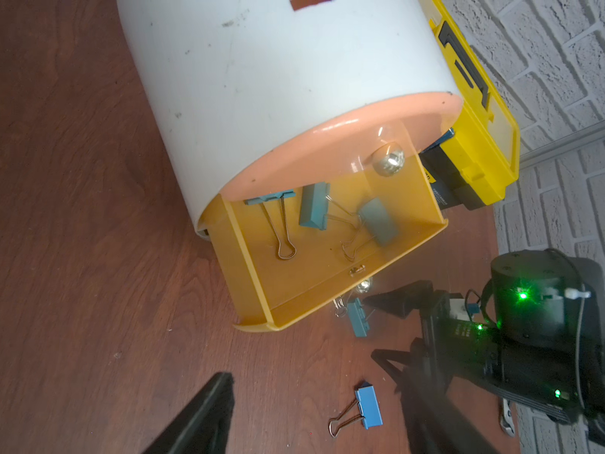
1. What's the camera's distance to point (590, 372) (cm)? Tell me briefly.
Along the camera's viewing axis, point (590, 372) is 18.4 cm out.
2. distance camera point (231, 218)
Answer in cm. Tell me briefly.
Measured from the camera, point (231, 218) is 15.6 cm away.
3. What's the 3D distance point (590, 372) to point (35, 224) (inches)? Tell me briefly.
The distance of point (590, 372) from point (35, 224) is about 19.1 in.
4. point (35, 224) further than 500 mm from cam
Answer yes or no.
no
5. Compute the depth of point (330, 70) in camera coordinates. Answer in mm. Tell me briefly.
Along the camera's viewing axis, point (330, 70) is 125 mm out.
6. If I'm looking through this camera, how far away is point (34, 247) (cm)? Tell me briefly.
The depth of point (34, 247) is 24.1 cm.
